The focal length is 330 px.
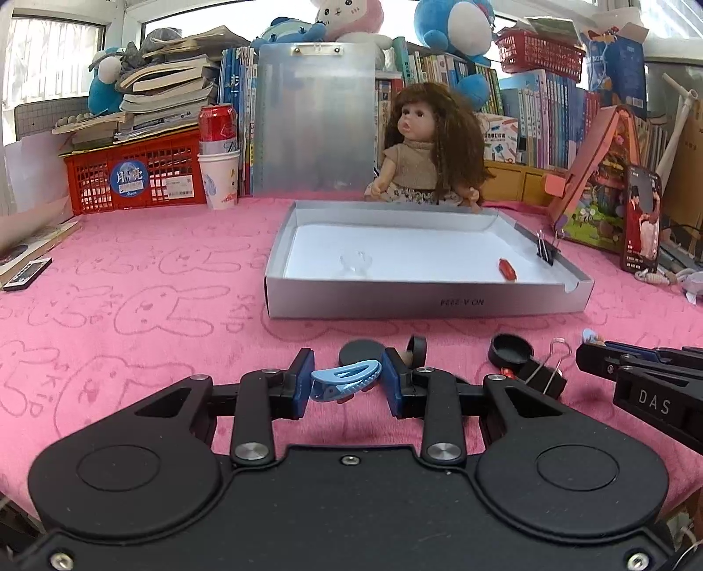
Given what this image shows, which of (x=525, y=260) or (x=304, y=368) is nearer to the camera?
(x=304, y=368)

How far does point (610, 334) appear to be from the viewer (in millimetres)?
237

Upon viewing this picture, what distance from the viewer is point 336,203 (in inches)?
17.42

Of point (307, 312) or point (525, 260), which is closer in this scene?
point (307, 312)

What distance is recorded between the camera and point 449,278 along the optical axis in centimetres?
32.4

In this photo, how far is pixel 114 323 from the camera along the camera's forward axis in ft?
0.755

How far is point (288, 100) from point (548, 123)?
22.25 inches

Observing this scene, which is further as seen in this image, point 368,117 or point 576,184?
point 368,117

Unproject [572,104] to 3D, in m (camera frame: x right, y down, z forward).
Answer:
(0.524, -0.407, 0.562)

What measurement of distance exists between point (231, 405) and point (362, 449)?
0.049 metres

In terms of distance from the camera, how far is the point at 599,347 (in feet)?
0.519

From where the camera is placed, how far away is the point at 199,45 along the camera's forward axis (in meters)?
0.452

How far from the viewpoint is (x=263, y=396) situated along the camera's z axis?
0.084 metres

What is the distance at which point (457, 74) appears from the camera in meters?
0.576

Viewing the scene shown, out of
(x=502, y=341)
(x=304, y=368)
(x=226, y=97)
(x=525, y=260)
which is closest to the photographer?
(x=304, y=368)

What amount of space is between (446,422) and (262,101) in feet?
2.064

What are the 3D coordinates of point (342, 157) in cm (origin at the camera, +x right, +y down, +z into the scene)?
(-1.5, -22.4, 58.9)

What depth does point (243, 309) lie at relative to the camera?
0.859ft

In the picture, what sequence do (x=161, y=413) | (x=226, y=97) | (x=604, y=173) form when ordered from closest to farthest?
(x=161, y=413), (x=604, y=173), (x=226, y=97)

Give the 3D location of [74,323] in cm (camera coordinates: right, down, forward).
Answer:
(-25.6, 4.2, 22.2)

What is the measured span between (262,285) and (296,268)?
4.2 cm

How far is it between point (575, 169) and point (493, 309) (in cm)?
40.8

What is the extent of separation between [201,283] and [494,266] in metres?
0.317
